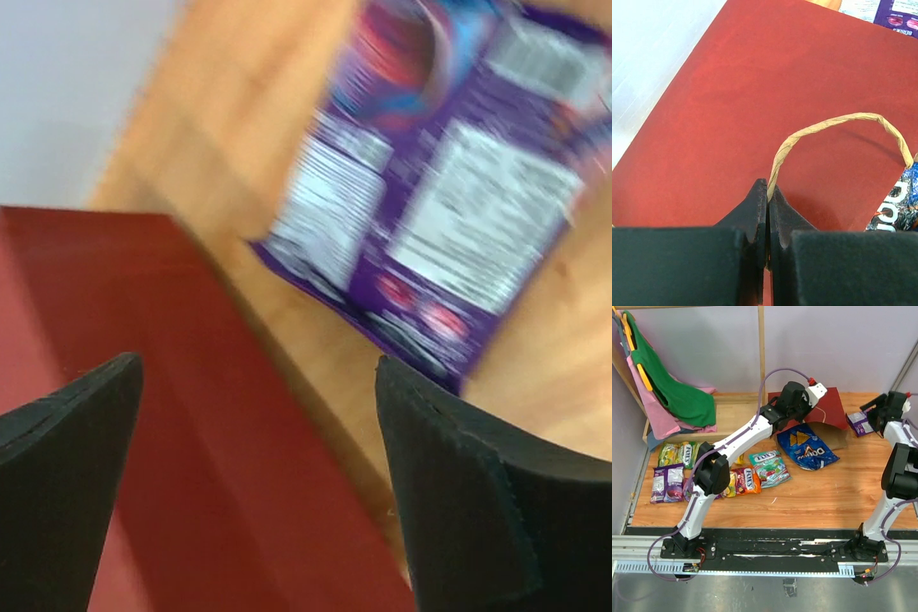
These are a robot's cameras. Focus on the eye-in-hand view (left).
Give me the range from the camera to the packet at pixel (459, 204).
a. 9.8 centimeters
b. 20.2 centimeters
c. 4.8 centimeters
b
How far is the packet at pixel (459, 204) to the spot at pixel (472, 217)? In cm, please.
0.7 centimeters
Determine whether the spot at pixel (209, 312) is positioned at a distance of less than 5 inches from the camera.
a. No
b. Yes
a
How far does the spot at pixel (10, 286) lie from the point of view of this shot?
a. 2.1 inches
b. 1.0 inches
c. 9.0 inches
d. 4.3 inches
c
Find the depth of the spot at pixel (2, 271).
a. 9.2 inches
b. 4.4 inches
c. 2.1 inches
a
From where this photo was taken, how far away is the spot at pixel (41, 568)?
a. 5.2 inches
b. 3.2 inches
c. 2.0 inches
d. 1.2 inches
b
